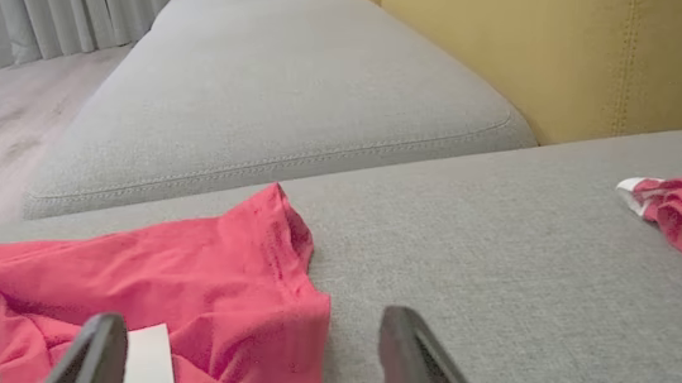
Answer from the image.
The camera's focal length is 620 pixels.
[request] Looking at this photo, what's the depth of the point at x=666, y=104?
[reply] 60.0 cm, roughly.
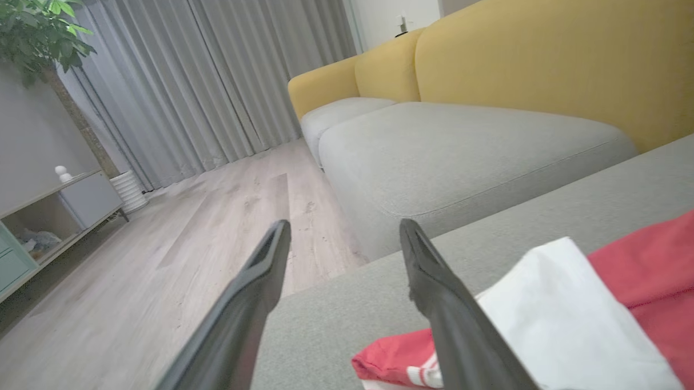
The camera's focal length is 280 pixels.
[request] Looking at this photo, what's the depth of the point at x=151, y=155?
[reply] 314.7 cm, roughly.
